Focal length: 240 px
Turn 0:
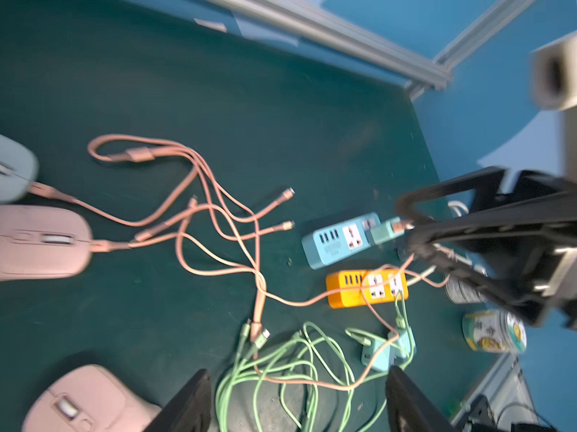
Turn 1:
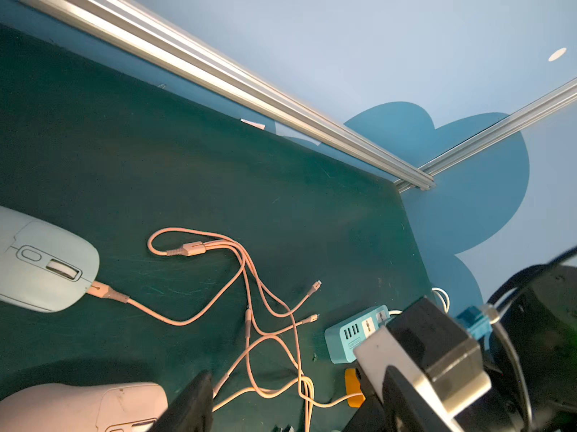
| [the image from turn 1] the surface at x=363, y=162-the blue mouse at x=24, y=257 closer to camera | the blue mouse at x=24, y=257 |
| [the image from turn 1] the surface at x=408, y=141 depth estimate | 0.599 m |
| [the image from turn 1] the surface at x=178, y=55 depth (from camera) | 0.291 m |
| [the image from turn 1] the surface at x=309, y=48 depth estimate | 0.364 m |
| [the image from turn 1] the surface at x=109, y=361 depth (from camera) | 0.200 m |
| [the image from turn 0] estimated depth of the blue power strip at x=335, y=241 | 0.359 m |
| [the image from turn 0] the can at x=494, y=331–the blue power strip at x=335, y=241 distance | 0.403 m |
